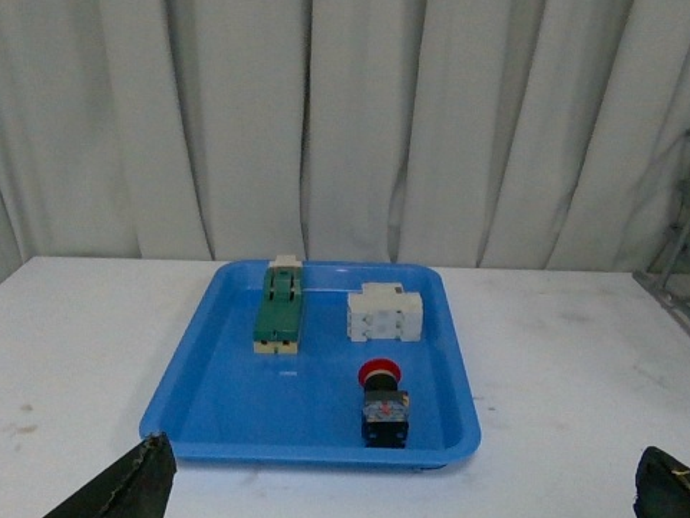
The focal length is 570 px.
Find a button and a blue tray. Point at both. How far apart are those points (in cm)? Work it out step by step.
Button: at (383, 398), depth ≈ 46.5 cm
Blue tray: at (217, 415), depth ≈ 49.9 cm
Difference across the image ≈ 14.4 cm
Depth difference = 49.9 - 46.5 = 3.4 cm
Distance = √(difference across the image² + depth difference²) = √(14.4² + 3.4²) = 14.8 cm
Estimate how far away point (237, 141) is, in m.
0.661
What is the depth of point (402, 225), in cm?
71.0
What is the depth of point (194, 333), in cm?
54.8
